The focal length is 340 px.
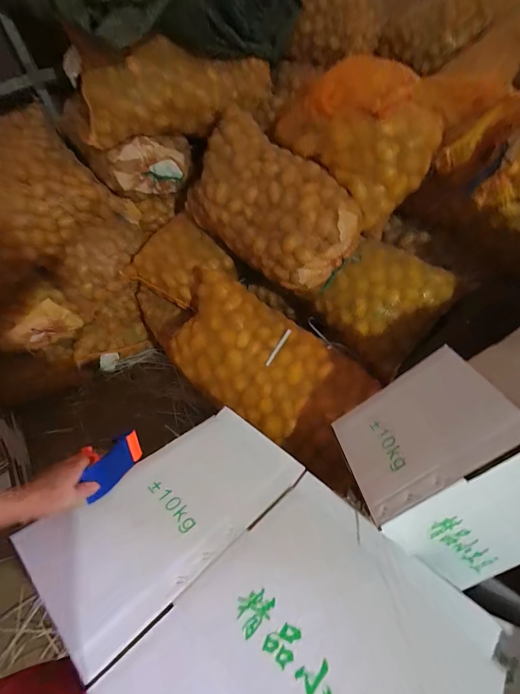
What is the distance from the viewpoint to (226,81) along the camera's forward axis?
3.751ft

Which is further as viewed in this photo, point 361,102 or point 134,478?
point 361,102

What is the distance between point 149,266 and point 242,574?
3.419 ft

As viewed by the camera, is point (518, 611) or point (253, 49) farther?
point (253, 49)

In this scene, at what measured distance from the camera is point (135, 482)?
63.4cm

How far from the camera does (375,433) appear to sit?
66.4 centimetres

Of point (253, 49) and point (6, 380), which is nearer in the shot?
point (253, 49)

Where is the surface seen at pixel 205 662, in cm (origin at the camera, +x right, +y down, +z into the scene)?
(-7.0, 40.4, 44.2)

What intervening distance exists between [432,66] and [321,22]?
45.7cm

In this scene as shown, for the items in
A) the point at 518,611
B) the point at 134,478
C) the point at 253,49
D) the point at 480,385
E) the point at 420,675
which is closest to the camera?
the point at 420,675

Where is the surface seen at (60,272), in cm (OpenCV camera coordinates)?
(-72.3, -27.0, 124.7)

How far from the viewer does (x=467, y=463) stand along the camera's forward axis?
1.752 ft

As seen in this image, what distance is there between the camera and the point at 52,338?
53.80 inches

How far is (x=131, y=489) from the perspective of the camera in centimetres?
62.3

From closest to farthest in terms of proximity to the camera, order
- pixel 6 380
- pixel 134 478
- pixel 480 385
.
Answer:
pixel 480 385 → pixel 134 478 → pixel 6 380

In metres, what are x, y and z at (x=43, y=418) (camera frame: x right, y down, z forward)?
(-0.915, 0.301, 1.458)

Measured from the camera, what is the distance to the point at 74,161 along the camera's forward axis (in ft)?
3.993

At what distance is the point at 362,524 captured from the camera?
0.649 meters

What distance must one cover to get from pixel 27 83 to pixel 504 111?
1.677 metres

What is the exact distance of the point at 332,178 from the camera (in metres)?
0.940

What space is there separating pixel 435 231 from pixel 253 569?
1012 mm

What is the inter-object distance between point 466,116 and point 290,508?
1.179m

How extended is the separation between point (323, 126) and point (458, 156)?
383 mm
